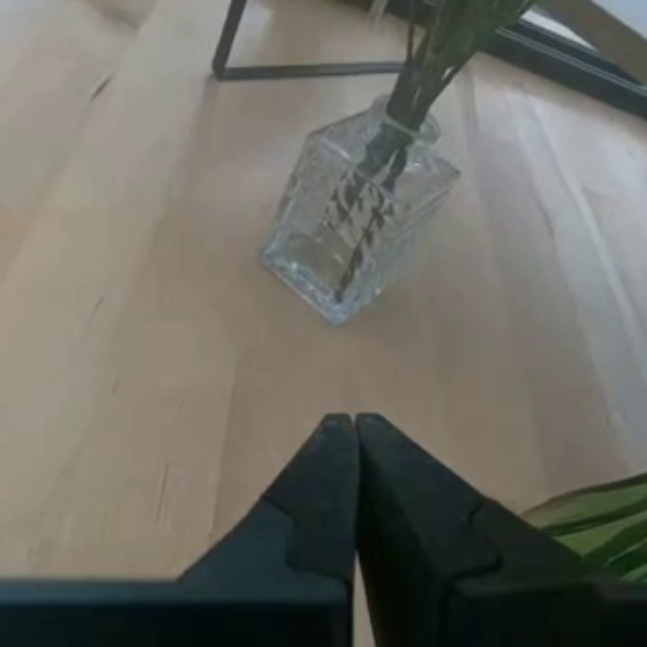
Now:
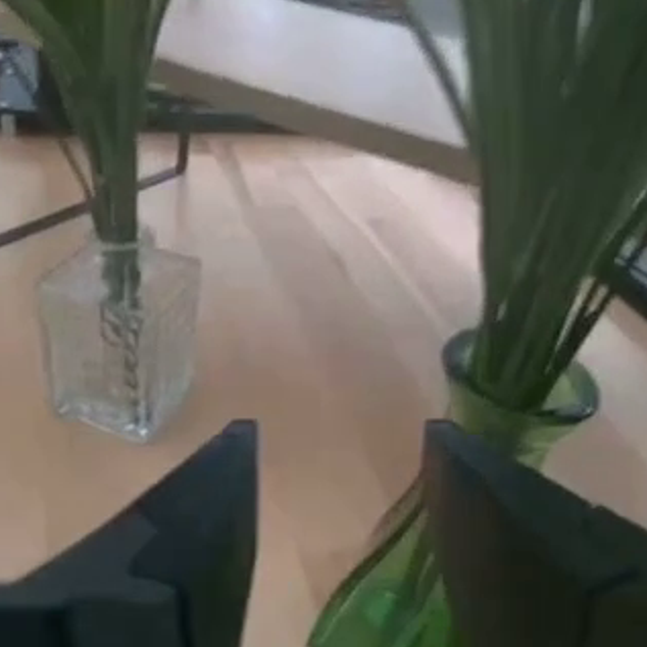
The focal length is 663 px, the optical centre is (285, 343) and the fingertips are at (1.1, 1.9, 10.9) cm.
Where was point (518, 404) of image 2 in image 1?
out of view
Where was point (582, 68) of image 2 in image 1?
out of view
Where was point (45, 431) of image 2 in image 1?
[249, 277]
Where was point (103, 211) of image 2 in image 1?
[409, 90]
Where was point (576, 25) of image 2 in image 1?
out of view
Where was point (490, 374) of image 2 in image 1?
out of view
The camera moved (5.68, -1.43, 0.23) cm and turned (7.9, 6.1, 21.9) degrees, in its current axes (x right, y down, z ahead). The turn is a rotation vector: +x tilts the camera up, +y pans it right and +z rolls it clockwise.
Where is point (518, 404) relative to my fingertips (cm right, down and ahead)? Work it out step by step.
Match in image 1: out of view, so can't triangulate
Depth by eye ≈ 14.7 cm
Right of the camera = (x - centre x) · depth / focal length = (518 - 285) · 14.7 / 663 = 5.2 cm
Down from the camera = (y - centre y) · depth / focal length = (404 - 343) · 14.7 / 663 = 1.4 cm
Offset = (right, down, depth) - fingertips = (5.2, 1.4, 14.7) - (1.1, 1.9, 10.9) = (4.1, -0.5, 3.8) cm
If I closed now, would that point be between the fingertips? no
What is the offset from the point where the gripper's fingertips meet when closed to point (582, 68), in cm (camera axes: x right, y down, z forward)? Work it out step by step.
Match in image 1: out of view, so can't triangulate
Depth by eye ≈ 11.1 cm
Right of the camera = (x - centre x) · depth / focal length = (582 - 285) · 11.1 / 663 = 5.0 cm
Down from the camera = (y - centre y) · depth / focal length = (68 - 343) · 11.1 / 663 = -4.6 cm
Offset = (right, down, depth) - fingertips = (5.0, -4.6, 11.1) - (1.1, 1.9, 10.9) = (3.9, -6.5, 0.2) cm
If I closed now, would that point be between the fingertips? no
